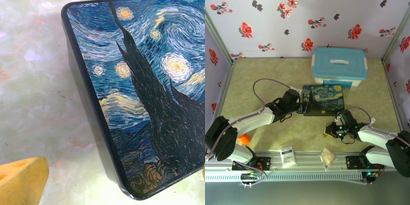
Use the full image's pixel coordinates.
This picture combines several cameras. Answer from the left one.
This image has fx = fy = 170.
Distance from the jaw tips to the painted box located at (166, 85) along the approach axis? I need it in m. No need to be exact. Close to 0.07 m.
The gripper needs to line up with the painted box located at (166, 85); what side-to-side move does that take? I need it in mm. My estimate is 36 mm to the right.
